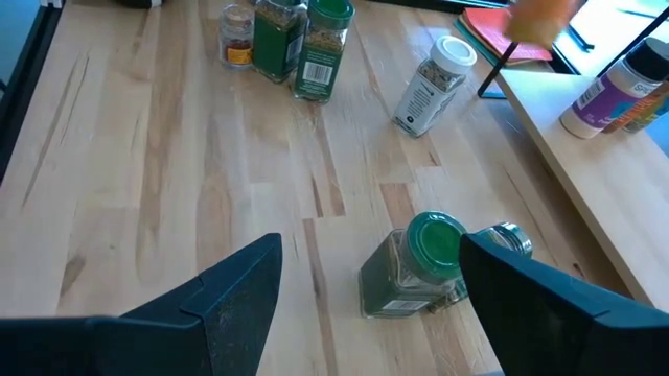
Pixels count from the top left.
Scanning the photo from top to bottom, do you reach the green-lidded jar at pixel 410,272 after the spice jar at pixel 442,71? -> yes
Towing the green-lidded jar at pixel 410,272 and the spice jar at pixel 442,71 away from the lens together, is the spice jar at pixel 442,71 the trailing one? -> no
